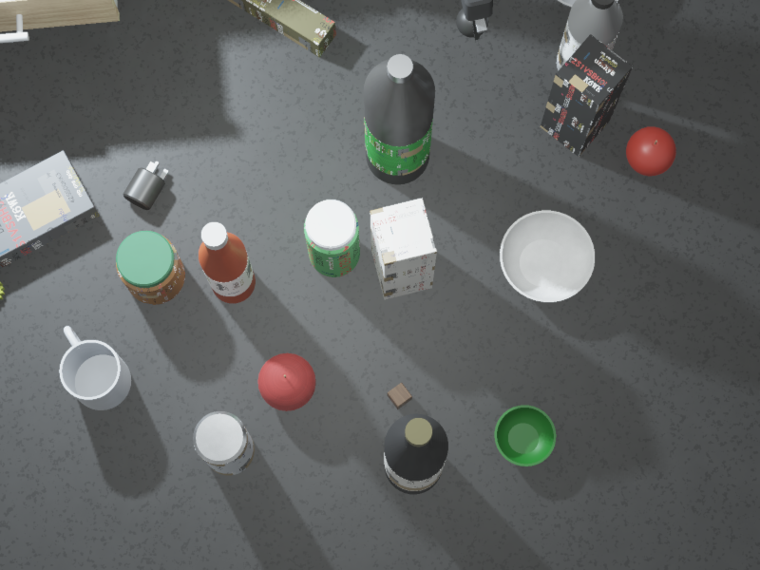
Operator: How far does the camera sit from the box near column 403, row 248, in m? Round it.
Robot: 1.8 metres
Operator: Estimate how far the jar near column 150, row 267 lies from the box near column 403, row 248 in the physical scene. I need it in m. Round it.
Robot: 0.3 metres
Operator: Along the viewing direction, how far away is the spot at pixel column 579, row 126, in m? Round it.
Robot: 1.9 metres
